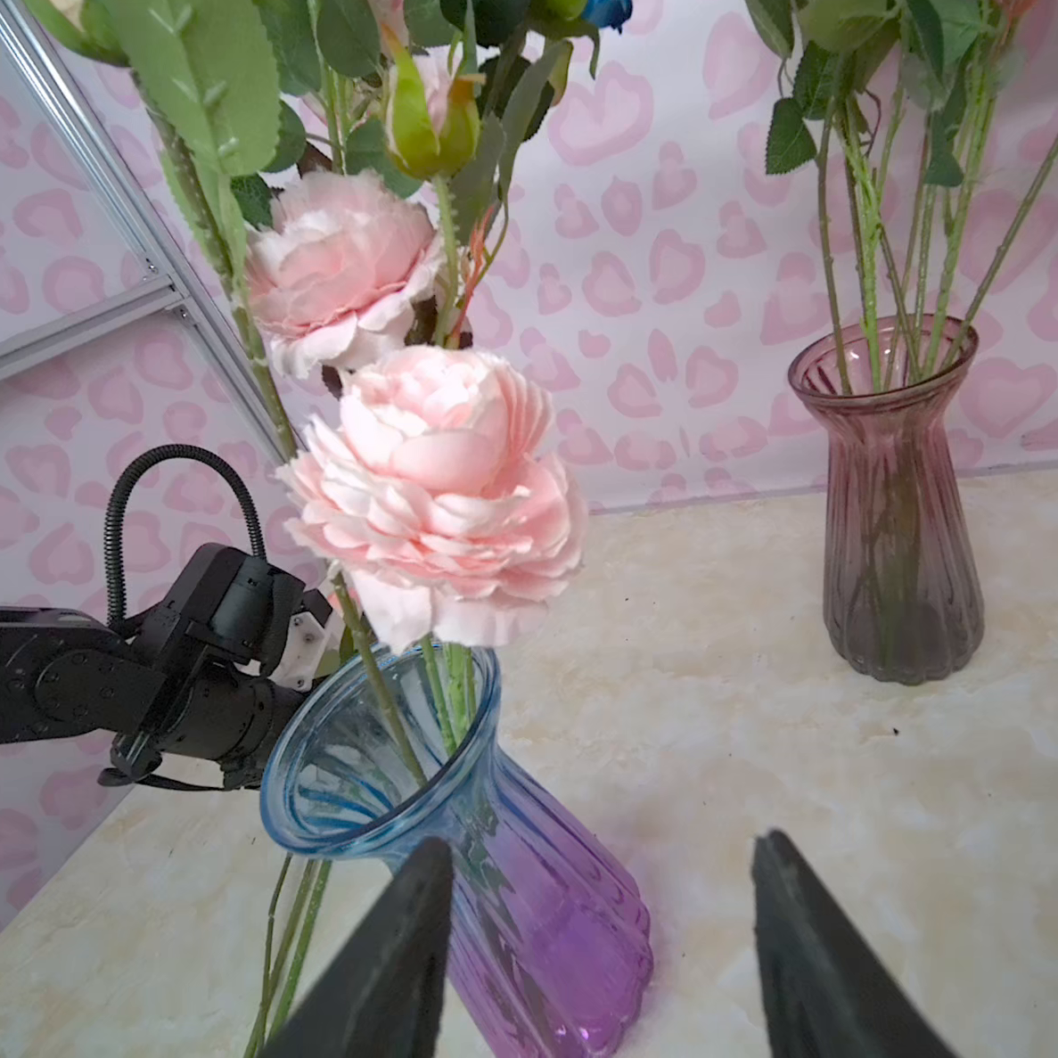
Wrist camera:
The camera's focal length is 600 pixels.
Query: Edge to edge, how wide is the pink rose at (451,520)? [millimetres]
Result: about 64 mm
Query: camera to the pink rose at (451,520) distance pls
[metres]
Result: about 0.131 m
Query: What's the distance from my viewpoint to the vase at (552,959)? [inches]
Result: about 10.9 in
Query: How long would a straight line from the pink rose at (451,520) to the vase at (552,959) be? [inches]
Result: about 9.4 in
